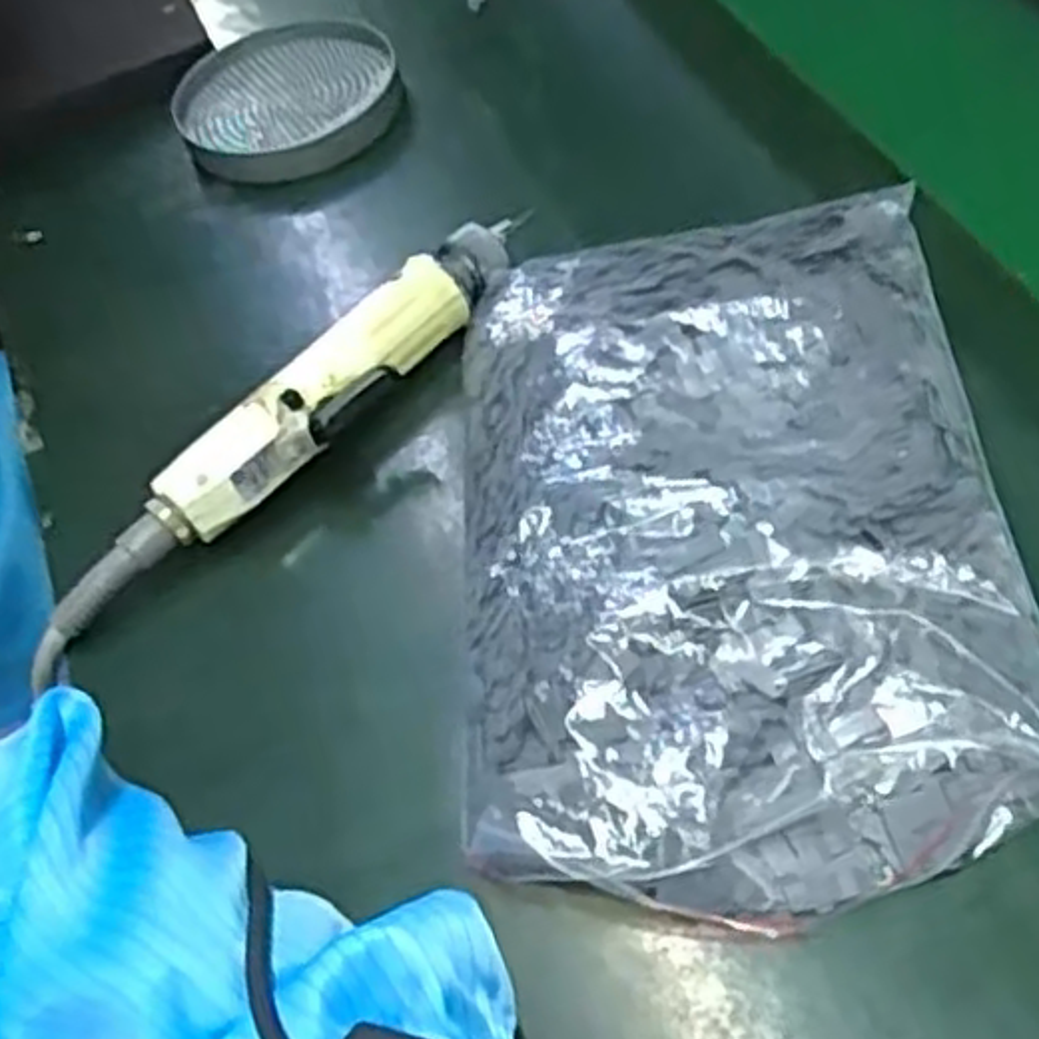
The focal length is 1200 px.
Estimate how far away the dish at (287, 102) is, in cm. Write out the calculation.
Opposite edges: (175, 128), (400, 72)
True size ~ 11.9 cm
Size in pixels = sqrt((400 - 175)**2 + (128 - 72)**2) = 232 px
Distance = focal length * true size / size in pixels = 1200 * 11.9 / 232 = 61.6 cm
